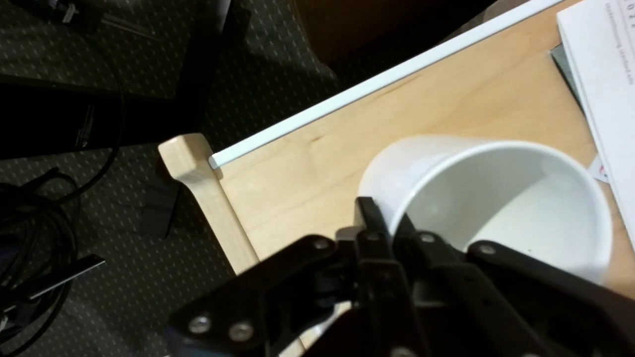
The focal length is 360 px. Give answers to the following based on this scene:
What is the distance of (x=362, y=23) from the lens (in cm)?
60.3

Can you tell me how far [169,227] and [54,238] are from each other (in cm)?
54.2

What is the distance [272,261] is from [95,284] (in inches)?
44.44

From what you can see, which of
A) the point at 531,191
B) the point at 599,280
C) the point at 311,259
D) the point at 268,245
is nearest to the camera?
the point at 311,259

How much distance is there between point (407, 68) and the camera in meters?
0.233

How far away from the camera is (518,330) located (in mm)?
77

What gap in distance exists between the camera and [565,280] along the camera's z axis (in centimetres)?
10.7

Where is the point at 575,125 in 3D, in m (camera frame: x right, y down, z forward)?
(0.163, -0.035, 0.231)

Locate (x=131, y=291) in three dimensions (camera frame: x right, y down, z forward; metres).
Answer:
(-0.523, 0.313, 1.025)

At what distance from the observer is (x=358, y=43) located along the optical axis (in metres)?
0.754

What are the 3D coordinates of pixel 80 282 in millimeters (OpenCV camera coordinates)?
(-664, 286, 1020)

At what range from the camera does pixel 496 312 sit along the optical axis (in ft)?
0.280

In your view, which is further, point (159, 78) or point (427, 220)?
point (159, 78)

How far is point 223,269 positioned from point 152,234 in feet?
0.687

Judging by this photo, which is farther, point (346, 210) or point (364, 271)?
point (346, 210)

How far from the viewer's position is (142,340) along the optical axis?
104.6cm

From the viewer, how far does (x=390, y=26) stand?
699 mm

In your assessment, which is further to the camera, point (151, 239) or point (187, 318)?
point (151, 239)

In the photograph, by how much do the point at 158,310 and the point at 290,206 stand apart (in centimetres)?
96.1

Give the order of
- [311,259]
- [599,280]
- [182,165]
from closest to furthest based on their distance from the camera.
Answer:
[311,259]
[599,280]
[182,165]

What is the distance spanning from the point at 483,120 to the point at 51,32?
3.608ft

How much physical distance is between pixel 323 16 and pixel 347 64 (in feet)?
1.373

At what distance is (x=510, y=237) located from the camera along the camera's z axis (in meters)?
0.209
